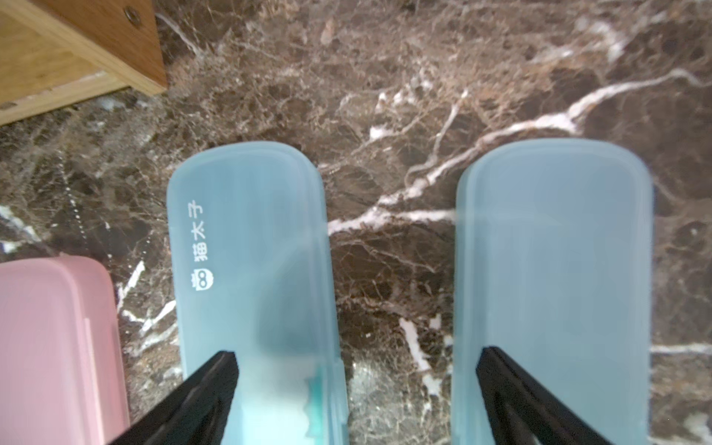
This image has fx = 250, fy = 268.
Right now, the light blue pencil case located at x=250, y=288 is 6.8 cm from the gripper tips.
